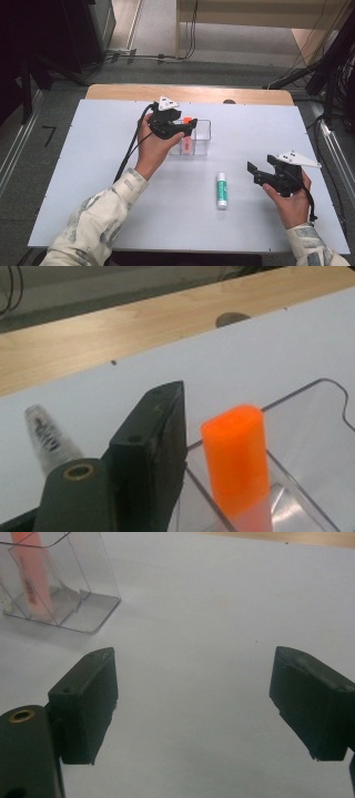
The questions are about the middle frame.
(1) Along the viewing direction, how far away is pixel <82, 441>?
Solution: 257 millimeters
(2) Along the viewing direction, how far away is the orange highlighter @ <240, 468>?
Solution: 128 millimeters
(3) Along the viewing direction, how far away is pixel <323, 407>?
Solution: 166 millimeters
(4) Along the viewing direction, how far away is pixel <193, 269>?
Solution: 1825 millimeters
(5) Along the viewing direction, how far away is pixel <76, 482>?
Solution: 68 millimeters
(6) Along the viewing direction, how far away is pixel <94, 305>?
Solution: 1554 millimeters
